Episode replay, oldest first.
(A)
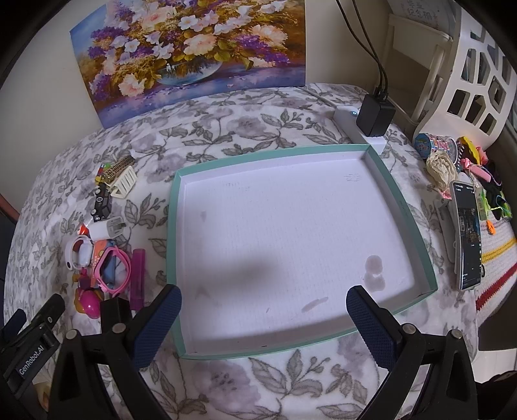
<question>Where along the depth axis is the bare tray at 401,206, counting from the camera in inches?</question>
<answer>about 8.5 in</answer>
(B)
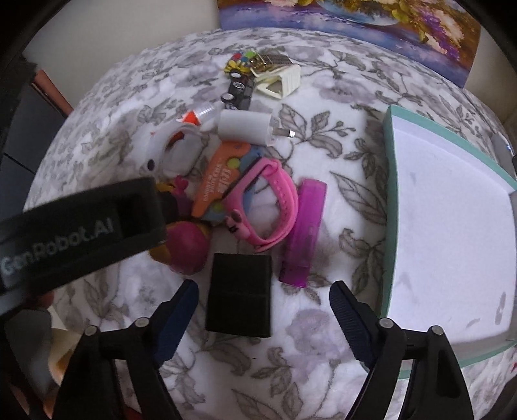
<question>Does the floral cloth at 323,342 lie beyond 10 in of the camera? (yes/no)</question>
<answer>no</answer>
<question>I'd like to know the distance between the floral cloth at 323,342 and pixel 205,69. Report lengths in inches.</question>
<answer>about 14.2 in</answer>
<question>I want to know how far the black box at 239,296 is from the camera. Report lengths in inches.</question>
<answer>about 4.4 in</answer>
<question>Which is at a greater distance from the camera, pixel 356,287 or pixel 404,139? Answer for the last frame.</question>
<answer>pixel 404,139</answer>
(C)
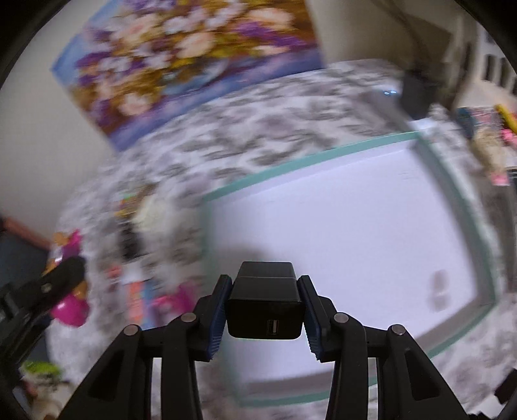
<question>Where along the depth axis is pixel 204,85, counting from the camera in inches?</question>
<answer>about 13.2 in</answer>
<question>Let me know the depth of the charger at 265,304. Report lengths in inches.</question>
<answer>about 3.6 in</answer>
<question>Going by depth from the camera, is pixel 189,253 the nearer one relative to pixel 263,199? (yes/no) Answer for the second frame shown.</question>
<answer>yes</answer>
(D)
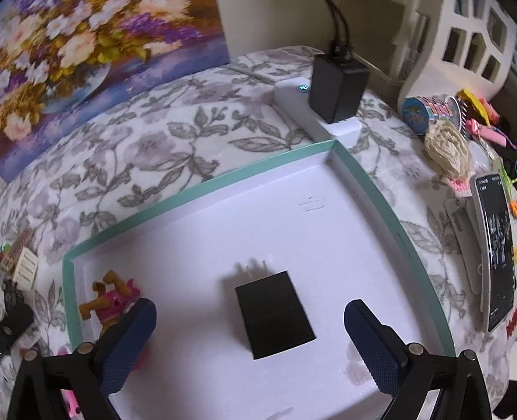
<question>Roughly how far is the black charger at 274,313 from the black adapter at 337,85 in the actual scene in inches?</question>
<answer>about 7.4 in</answer>
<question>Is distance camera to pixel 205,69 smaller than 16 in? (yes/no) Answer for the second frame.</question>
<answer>yes</answer>
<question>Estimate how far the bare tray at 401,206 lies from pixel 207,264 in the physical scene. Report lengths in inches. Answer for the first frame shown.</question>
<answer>about 10.0 in</answer>
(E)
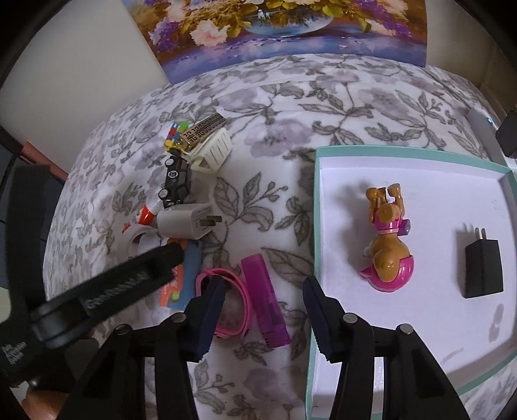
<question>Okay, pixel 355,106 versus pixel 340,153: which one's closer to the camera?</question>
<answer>pixel 340,153</answer>
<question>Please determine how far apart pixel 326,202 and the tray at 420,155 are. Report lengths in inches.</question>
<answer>about 4.3 in</answer>
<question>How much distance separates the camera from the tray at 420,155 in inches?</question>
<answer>about 5.3 in</answer>
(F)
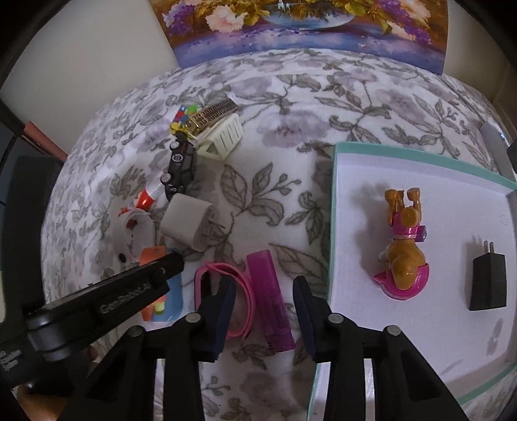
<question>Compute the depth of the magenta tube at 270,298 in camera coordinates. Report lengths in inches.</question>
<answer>about 5.5 in</answer>
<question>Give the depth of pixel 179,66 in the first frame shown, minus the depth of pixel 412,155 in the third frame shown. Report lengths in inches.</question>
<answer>5.1 in</answer>
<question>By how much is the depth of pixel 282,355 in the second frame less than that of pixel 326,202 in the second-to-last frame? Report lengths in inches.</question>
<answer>1.9 in</answer>
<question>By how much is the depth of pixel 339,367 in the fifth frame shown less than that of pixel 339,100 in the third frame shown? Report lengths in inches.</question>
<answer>5.4 in</answer>
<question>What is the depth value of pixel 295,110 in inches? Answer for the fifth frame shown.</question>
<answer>about 8.4 in</answer>
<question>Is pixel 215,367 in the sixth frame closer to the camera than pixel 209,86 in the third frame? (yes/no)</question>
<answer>yes</answer>
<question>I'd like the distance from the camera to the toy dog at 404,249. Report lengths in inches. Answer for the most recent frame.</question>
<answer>about 4.0 in</answer>
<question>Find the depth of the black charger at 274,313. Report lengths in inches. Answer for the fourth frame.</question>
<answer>about 5.1 in</answer>
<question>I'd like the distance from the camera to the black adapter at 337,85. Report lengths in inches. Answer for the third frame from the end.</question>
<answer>about 6.7 in</answer>
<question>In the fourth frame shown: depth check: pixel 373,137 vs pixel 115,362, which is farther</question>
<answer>pixel 373,137</answer>
